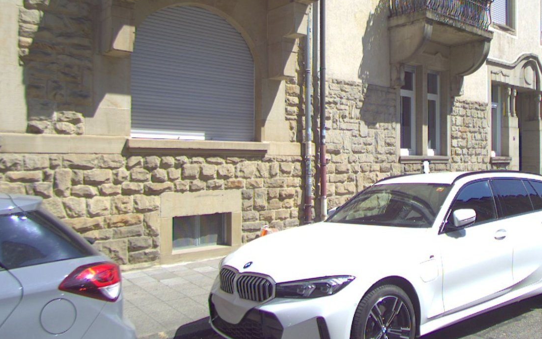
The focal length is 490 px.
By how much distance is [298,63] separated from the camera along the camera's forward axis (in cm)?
871

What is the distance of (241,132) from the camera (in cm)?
836

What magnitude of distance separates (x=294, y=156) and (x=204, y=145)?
1814 millimetres

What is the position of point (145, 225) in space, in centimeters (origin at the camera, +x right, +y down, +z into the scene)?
(-173, 75, 713)

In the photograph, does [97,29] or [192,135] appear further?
[192,135]

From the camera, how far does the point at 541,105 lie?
49.8 ft

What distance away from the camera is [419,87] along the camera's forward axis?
1104 cm

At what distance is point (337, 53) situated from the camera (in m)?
9.33

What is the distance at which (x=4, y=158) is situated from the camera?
240 inches

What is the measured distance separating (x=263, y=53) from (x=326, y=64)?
1.46 metres

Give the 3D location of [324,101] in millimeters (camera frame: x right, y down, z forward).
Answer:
(1004, -1207, 8950)

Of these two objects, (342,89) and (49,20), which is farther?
(342,89)

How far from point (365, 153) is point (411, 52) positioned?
2249 mm

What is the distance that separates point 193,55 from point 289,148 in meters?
2.21

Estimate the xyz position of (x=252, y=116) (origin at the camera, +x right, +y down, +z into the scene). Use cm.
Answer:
(-29, -88, 845)

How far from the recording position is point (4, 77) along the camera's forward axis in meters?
6.15

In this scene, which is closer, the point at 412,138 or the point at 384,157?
the point at 384,157

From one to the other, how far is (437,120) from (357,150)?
3.22 meters

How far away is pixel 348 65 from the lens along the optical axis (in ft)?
31.2

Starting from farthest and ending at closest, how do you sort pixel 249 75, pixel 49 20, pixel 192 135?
pixel 249 75
pixel 192 135
pixel 49 20

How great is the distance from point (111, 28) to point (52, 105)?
1176mm

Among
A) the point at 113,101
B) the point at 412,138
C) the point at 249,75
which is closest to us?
the point at 113,101

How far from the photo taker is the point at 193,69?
25.6 ft
